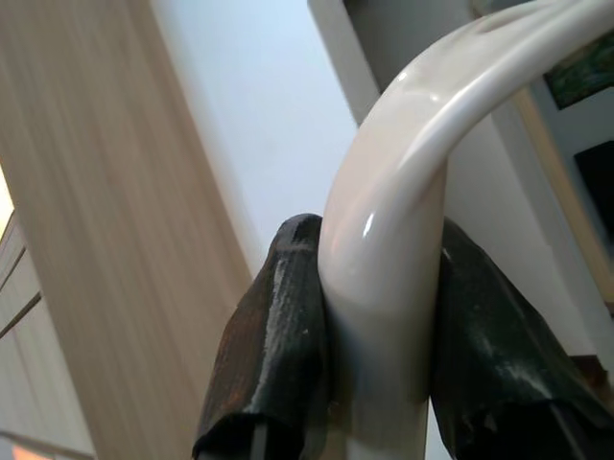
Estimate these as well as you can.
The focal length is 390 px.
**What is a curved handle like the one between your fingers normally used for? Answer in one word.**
Holding

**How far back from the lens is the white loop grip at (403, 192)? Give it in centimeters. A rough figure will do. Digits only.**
6

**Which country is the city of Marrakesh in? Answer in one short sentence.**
Marrakesh is in Morocco.

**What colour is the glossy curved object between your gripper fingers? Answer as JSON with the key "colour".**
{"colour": "white"}

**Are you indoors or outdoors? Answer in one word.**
Indoors

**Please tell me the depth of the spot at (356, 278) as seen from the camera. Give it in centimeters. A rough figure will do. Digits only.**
6

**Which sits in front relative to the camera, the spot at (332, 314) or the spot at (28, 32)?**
spot at (332, 314)

